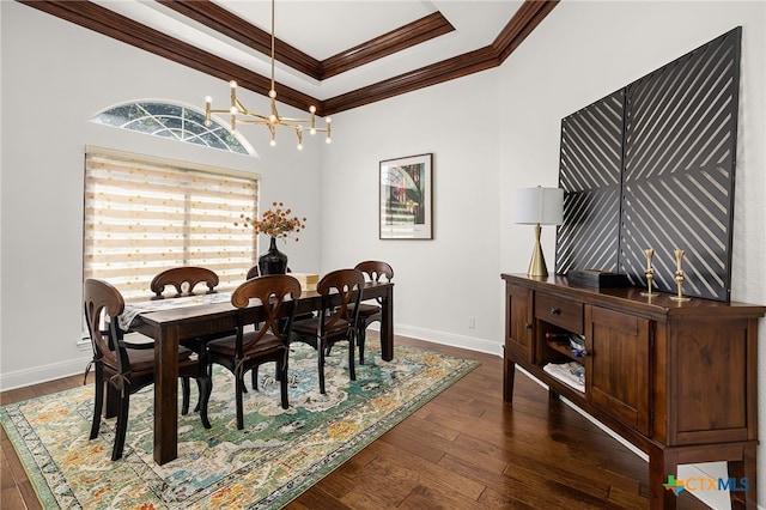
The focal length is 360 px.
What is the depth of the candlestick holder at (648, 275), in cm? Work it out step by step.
Endpoints: (650, 247), (647, 297)
Physical size ≈ 23.5 cm
Size in pixels = √((650 − 647)² + (297 − 247)²) = 50 px
Distance from the camera = focal length × physical size / size in pixels = 360 × 23.5 / 50 = 169.2 cm
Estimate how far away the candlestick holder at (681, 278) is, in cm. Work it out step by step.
Endpoints: (674, 249), (681, 301)
Physical size ≈ 22.5 cm
Size in pixels = √((681 − 674)² + (301 − 249)²) = 52 px
Distance from the camera = focal length × physical size / size in pixels = 360 × 22.5 / 52 = 155.8 cm
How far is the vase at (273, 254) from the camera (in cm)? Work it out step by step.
Endpoints: (272, 237), (272, 275)
Physical size ≈ 30.5 cm
Size in pixels = 275 − 237 = 38 px
Distance from the camera = focal length × physical size / size in pixels = 360 × 30.5 / 38 = 288.9 cm
